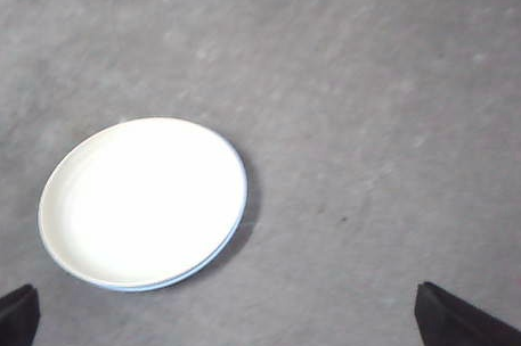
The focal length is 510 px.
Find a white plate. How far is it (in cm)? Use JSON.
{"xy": [143, 204], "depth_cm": 53.2}
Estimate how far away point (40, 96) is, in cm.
66.4
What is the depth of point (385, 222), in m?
0.485
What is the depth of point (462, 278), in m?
0.444
